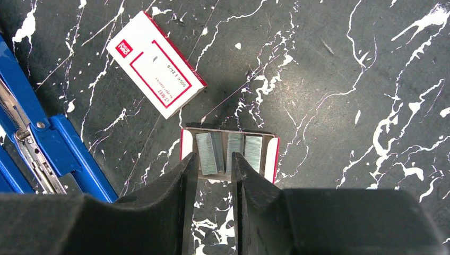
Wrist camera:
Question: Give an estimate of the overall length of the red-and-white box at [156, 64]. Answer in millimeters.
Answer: 69 millimeters

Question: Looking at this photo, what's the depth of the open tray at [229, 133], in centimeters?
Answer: 17.5 centimeters

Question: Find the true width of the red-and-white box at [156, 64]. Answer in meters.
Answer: 0.040 meters

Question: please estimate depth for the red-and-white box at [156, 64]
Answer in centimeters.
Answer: 16.6 centimeters

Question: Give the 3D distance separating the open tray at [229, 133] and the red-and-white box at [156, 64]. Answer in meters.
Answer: 0.074 meters

